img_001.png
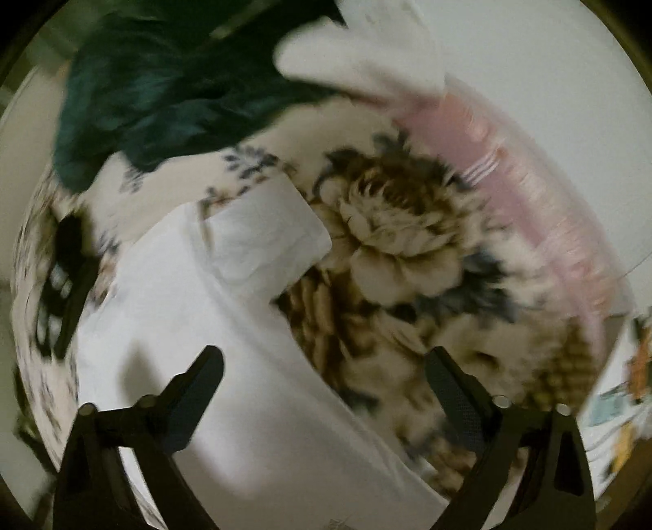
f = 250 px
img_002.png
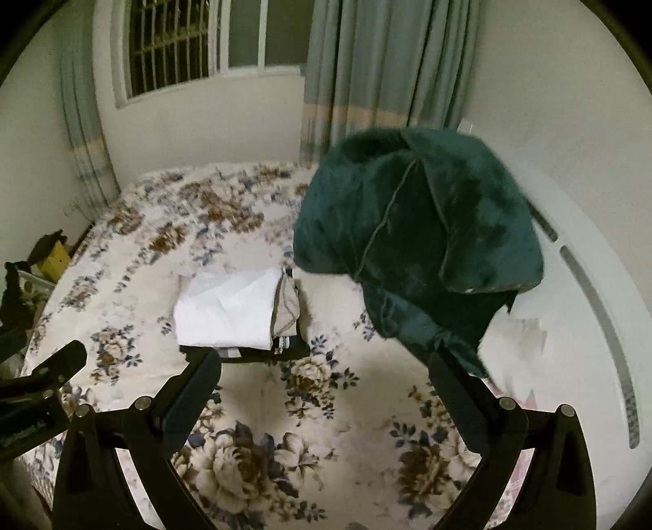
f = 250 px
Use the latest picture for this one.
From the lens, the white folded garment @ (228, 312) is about 20.3 inches away.
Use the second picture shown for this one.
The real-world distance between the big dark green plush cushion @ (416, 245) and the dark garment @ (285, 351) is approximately 18.7 inches.
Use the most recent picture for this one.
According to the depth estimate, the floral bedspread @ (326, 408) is 20.9 inches from the camera.
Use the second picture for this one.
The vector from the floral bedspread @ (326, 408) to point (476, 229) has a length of 25.1 inches.
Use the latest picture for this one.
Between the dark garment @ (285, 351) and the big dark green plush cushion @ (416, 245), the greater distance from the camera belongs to the big dark green plush cushion.
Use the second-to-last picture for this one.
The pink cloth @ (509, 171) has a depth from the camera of 10.5 inches.
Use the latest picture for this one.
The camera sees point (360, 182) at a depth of 31.8 inches.
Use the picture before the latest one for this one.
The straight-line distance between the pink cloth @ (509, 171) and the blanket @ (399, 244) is 8.9 inches.
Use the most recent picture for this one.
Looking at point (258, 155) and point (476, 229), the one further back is point (258, 155).
